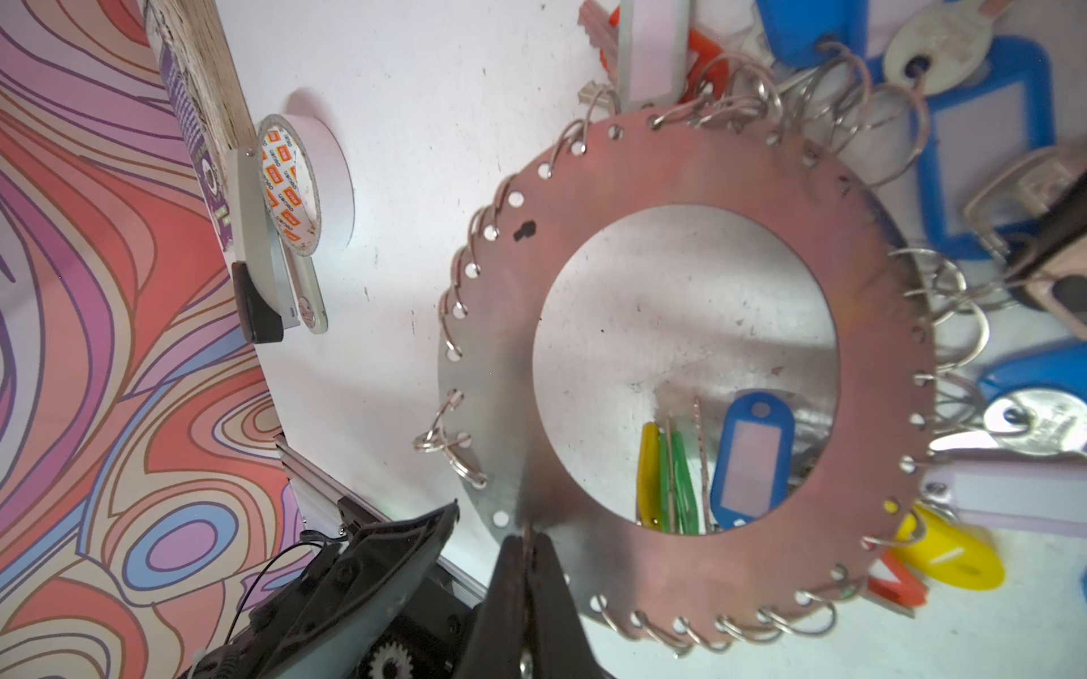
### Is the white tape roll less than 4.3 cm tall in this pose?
Yep.

